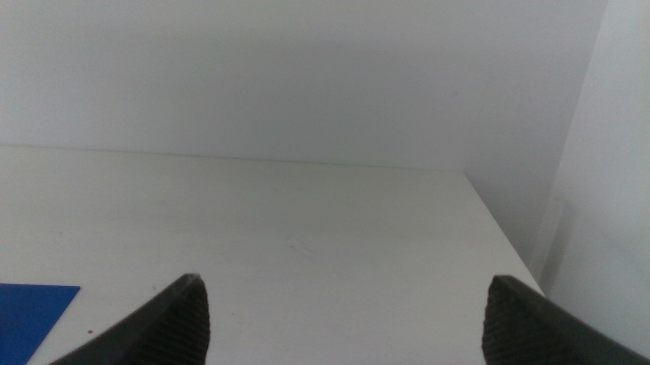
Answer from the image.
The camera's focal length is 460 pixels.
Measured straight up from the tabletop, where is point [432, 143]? 4.1 cm
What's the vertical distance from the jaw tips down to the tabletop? 18.2 cm
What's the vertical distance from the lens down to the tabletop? 25.9 cm
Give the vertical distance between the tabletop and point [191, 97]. 8.5 cm
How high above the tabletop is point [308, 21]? 19.7 cm
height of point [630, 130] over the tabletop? 11.6 cm
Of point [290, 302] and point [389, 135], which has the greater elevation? point [389, 135]
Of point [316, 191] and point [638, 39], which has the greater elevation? point [638, 39]
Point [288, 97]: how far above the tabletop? 9.4 cm
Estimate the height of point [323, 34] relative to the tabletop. 18.3 cm
